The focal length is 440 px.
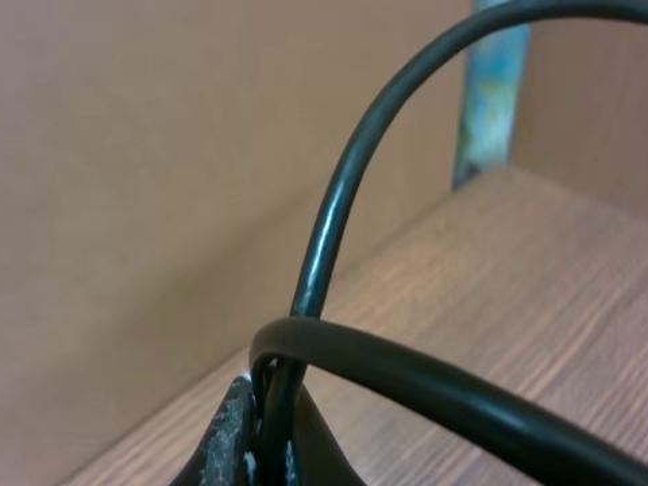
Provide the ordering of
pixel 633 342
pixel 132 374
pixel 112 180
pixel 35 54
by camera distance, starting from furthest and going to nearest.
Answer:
pixel 633 342 > pixel 132 374 > pixel 112 180 > pixel 35 54

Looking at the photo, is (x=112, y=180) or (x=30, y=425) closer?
(x=112, y=180)

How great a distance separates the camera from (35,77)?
175mm

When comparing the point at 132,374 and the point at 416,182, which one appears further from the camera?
the point at 416,182

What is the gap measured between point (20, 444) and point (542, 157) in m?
0.482

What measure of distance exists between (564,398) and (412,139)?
22.0cm

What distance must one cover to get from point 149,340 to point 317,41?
0.726 ft

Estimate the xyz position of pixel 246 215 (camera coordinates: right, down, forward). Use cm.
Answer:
(-5.3, -1.9, 29.3)

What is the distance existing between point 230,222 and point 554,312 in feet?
0.829

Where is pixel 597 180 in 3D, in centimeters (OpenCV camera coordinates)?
(24.0, -5.6, 40.9)

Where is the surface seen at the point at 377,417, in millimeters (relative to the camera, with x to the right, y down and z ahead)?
(36, 121, 308)

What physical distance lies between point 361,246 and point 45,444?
11.13 inches

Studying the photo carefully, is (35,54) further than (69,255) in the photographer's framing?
No

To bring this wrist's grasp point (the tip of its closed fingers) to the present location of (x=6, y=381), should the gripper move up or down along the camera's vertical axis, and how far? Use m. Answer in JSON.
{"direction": "down", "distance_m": 0.044}

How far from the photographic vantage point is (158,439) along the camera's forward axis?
1.030 feet

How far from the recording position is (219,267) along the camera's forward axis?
0.298m

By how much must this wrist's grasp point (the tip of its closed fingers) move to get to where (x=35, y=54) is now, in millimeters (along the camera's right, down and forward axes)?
(-111, -114, 77)

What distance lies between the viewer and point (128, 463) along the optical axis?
0.997ft

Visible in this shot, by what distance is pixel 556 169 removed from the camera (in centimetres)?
43.2

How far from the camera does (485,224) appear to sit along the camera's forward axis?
1.388ft

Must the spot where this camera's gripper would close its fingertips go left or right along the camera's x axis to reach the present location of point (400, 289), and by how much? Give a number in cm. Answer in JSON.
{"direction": "right", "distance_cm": 7.4}

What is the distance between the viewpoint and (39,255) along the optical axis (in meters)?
0.211

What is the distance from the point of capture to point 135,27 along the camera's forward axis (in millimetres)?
193

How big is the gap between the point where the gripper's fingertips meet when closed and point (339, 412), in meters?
0.237

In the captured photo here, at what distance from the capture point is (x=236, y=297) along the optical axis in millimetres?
324

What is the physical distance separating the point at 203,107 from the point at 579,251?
1.073 ft

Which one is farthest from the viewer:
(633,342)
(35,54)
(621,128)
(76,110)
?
(621,128)
